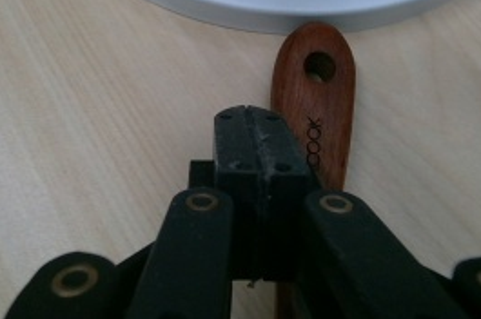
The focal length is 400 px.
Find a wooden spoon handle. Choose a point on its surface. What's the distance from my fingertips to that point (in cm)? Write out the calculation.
Where the fingertips would meet: pixel (237, 131), depth ≈ 11.2 cm
Wooden spoon handle: pixel (314, 69), depth ≈ 10.2 cm
Forward = object depth - fingertip depth = 10.2 - 11.2 = -1.0 cm
Right of the fingertips ≈ 1.9 cm
Down from the fingertips ≈ -1.7 cm
Total distance = √(forward² + right² + down²) = √((-1.0)² + 1.9² + (-1.7)²) = 2.7 cm
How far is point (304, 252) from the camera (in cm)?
7.1
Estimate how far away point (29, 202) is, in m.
0.116
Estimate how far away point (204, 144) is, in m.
0.120
